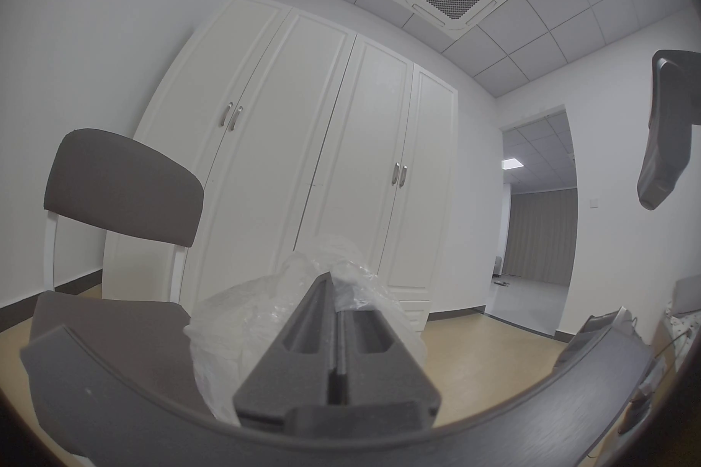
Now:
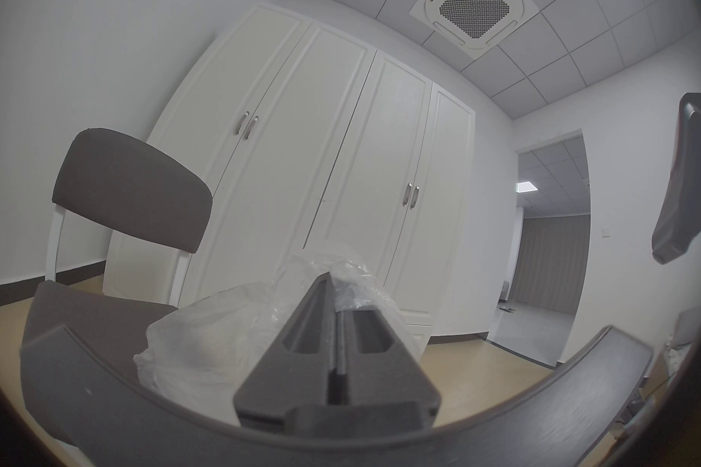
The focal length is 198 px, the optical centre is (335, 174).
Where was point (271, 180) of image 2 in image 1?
[260, 169]
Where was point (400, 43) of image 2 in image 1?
[380, 27]
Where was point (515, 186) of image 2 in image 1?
[501, 164]
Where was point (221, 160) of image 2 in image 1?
[208, 154]
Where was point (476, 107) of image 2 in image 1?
[459, 87]
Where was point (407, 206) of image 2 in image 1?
[396, 185]
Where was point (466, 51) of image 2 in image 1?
[446, 32]
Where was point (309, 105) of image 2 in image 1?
[292, 92]
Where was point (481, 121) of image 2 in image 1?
[464, 100]
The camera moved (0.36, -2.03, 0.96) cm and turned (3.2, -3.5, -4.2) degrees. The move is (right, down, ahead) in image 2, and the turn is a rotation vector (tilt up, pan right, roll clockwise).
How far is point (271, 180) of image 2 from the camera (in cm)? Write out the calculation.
Same point in image 1: (260, 169)
Lens distortion: small
Without the rotation = (260, 169) rotated by (-3.2, 3.5, 4.2) degrees = (274, 175)
Disparity in y = 175 - 180 = -5 px, too small to triangulate
Depth ≈ 75.7 cm
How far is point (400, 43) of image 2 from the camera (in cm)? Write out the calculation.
Same point in image 1: (380, 27)
Lens distortion: too large to triangulate
Depth ≈ 185.9 cm
